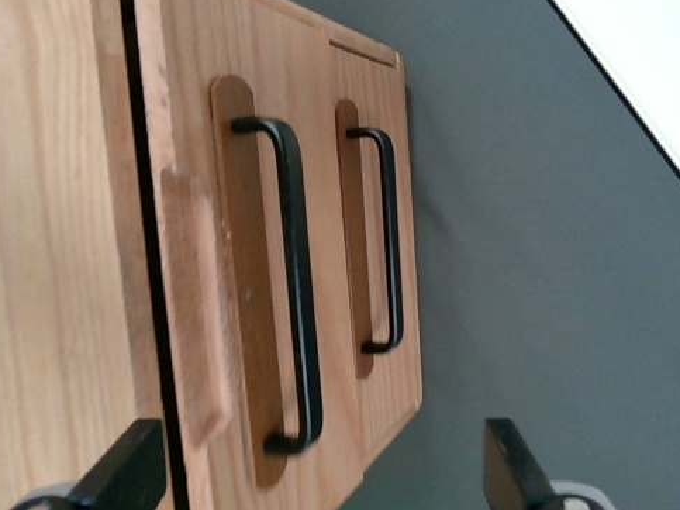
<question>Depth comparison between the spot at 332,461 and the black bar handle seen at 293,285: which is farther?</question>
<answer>The spot at 332,461.</answer>
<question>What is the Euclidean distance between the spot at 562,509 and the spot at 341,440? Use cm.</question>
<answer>About 27.8 centimeters.</answer>
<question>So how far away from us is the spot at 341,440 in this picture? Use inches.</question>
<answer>About 14.1 inches.</answer>
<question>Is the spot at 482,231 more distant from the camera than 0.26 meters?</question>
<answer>Yep.</answer>
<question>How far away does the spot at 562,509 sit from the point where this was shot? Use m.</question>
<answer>About 0.095 meters.</answer>
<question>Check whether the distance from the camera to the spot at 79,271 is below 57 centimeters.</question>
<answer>Yep.</answer>
